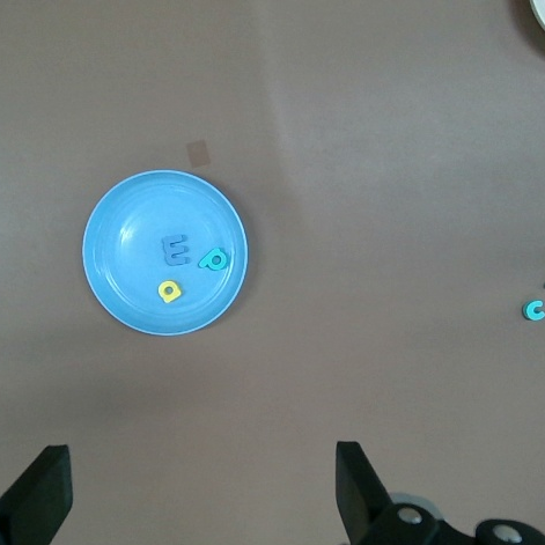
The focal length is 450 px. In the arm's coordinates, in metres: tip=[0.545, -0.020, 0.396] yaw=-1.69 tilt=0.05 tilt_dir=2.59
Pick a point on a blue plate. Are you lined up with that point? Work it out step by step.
Blue plate: at (132, 232)
Going straight down, the gripper lands at: (232, 291)
Gap right in the image ≈ -0.122 m
Gap up in the image ≈ 0.074 m
Image right, in the arm's axes = (cos(yaw), sin(yaw)) = (cos(-1.69), sin(-1.69)) = (-0.119, -0.993)
Image up, in the arm's axes = (-sin(yaw), cos(yaw)) = (0.993, -0.119)
Move = gap right · image right + gap up · image up = -0.122 · (-0.119, -0.993) + 0.074 · (0.993, -0.119) = (0.088, 0.112) m
Goal = tip + move = (0.545, -0.020) + (0.088, 0.112) = (0.633, 0.092) m
Distance to move = √(0.088² + 0.112²) = 0.142 m
Lined up (within 0.02 m)? 0.142 ≥ 0.02, so no
